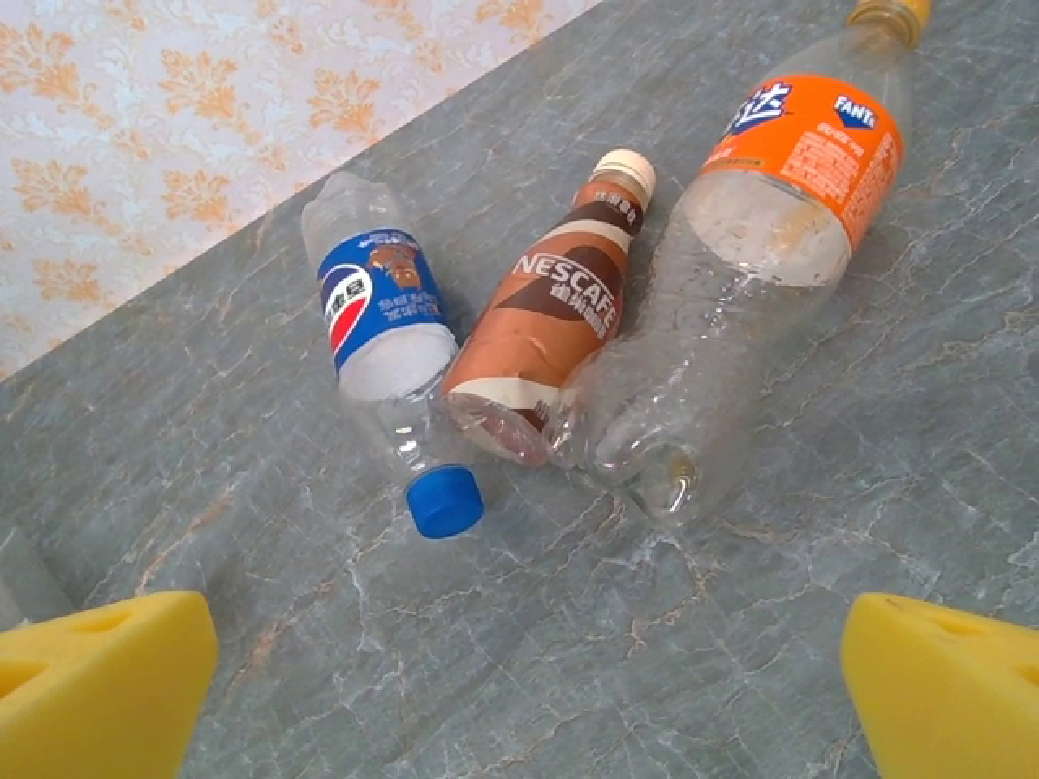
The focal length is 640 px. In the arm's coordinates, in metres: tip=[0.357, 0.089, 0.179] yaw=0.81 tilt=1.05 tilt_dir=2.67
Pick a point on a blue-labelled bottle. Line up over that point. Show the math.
Blue-labelled bottle: at (395, 348)
Where the gripper would land: (739, 697)
Gap right in the picture: about -0.122 m
Gap up in the picture: about 0.149 m
Picture right, in the arm's axes = (cos(yaw), sin(yaw)) = (cos(0.81), sin(0.81)) = (0.689, 0.724)
Picture up, in the arm's axes = (-sin(yaw), cos(yaw)) = (-0.724, 0.689)
Move = gap right * picture right + gap up * picture up = -0.122 * (0.689, 0.724) + 0.149 * (-0.724, 0.689) = (-0.192, 0.014) m
Target = tip + move = (0.357, 0.089) + (-0.192, 0.014) = (0.165, 0.103) m
Length of the move = sqrt((-0.192)^2 + 0.014^2) = 0.193 m
Lined up before moving (within 0.02 m)? 0.193 >= 0.02, so no
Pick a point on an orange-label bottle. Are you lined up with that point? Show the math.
Orange-label bottle: at (817, 133)
Where the gripper would land: (739, 697)
Gap right in the picture: about 0.071 m
Gap up in the picture: about 0.178 m
Picture right, in the arm's axes = (cos(yaw), sin(yaw)) = (cos(0.81), sin(0.81)) = (0.689, 0.724)
Picture up, in the arm's axes = (-sin(yaw), cos(yaw)) = (-0.724, 0.689)
Move = gap right * picture right + gap up * picture up = 0.071 * (0.689, 0.724) + 0.178 * (-0.724, 0.689) = (-0.080, 0.174) m
Target = tip + move = (0.357, 0.089) + (-0.080, 0.174) = (0.277, 0.263) m
Length of the move = sqrt((-0.080)^2 + 0.174^2) = 0.192 m
Lined up (within 0.02 m)? 0.192 >= 0.02, so no
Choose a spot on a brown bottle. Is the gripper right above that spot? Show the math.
Brown bottle: at (554, 309)
Where the gripper would land: (739, 697)
Gap right in the picture: about -0.039 m
Gap up in the picture: about 0.141 m
Picture right, in the arm's axes = (cos(yaw), sin(yaw)) = (cos(0.81), sin(0.81)) = (0.689, 0.724)
Picture up, in the arm's axes = (-sin(yaw), cos(yaw)) = (-0.724, 0.689)
Move = gap right * picture right + gap up * picture up = -0.039 * (0.689, 0.724) + 0.141 * (-0.724, 0.689) = (-0.129, 0.069) m
Target = tip + move = (0.357, 0.089) + (-0.129, 0.069) = (0.228, 0.158) m
Length of the move = sqrt((-0.129)^2 + 0.069^2) = 0.146 m
Lined up (within 0.02 m)? 0.146 >= 0.02, so no
